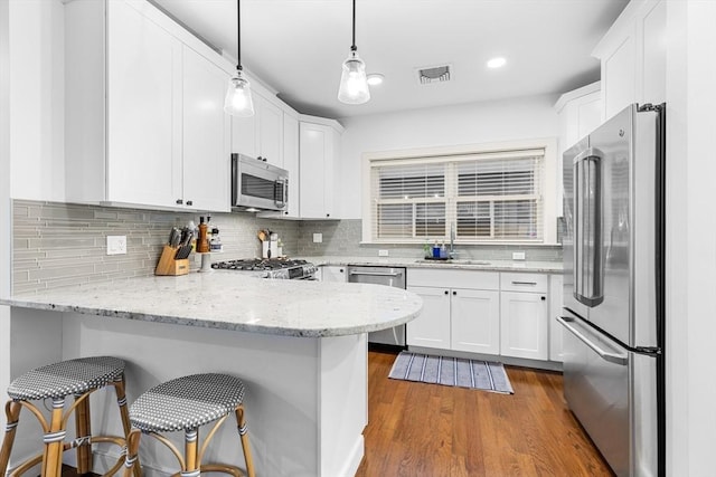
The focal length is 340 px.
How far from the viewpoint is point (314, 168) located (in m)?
3.77

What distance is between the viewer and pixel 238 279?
7.09ft

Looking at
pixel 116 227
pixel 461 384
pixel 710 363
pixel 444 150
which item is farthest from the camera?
pixel 444 150

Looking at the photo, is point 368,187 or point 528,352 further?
point 368,187

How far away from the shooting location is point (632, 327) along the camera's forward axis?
148 centimetres

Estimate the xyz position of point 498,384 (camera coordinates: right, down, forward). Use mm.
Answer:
(1105, 1154, 2672)

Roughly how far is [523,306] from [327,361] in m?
2.28

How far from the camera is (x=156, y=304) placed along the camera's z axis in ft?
4.50

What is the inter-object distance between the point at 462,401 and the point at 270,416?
157 cm

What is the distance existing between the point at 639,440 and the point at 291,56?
3.21m

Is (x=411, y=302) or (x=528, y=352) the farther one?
(x=528, y=352)

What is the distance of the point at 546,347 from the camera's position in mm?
2900

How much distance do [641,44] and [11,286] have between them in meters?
3.26

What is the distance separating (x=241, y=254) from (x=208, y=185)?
1.07 metres

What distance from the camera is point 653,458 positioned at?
1444mm

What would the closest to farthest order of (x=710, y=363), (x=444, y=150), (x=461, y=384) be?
1. (x=710, y=363)
2. (x=461, y=384)
3. (x=444, y=150)

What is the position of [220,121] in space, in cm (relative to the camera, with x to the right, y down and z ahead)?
(-98, -84, 242)

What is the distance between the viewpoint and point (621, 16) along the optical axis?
1897 millimetres

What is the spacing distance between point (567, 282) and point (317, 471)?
6.13 feet

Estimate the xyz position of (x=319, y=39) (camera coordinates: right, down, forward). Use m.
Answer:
(-0.28, -1.47, 2.50)

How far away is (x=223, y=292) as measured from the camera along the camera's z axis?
5.56 feet

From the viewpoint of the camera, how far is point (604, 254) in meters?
1.69

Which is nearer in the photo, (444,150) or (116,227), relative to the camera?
(116,227)
